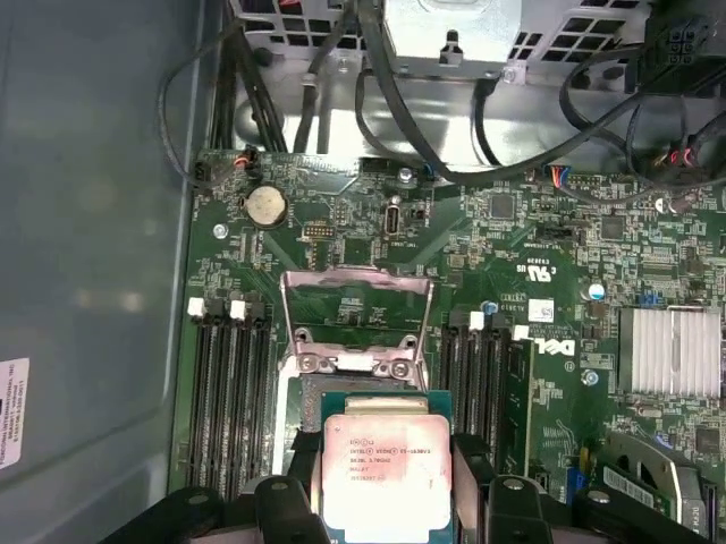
I'd like the distance from the camera to the cpu. (in cm)
Answer: 15.0 centimeters
I'd like the distance from the camera to the coin battery. (in cm)
Answer: 23.1 centimeters
I'd like the distance from the camera to the finned heatsink. (in cm)
Answer: 22.3 centimeters
Could you tell me the width of the coin battery (cm)?
Answer: 2.2 centimeters
What is the distance between the coin battery near (264, 205) and the finned heatsink near (674, 351), measured point to point (cm)?
Answer: 22.0 centimeters
